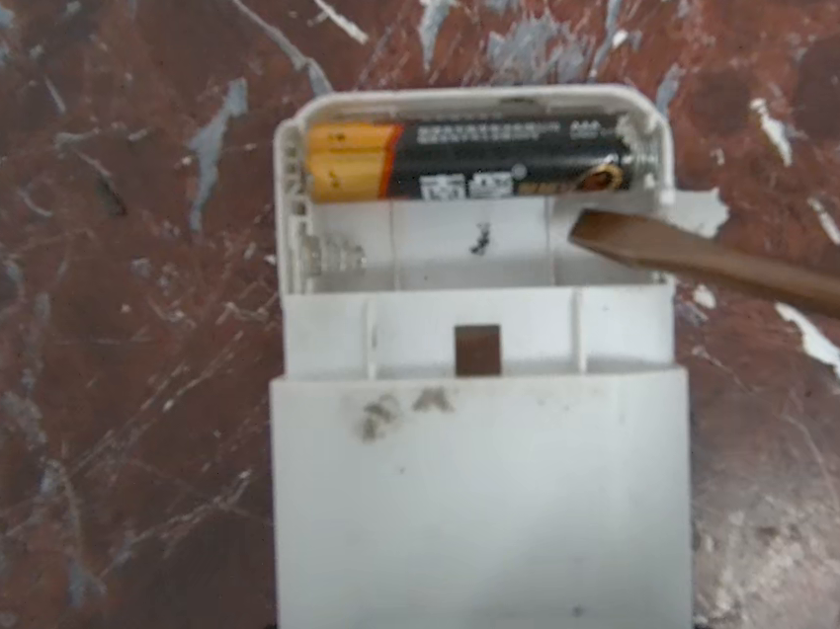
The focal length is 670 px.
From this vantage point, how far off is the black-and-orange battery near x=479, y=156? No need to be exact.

9 centimeters

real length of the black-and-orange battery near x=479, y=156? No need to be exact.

4 centimeters

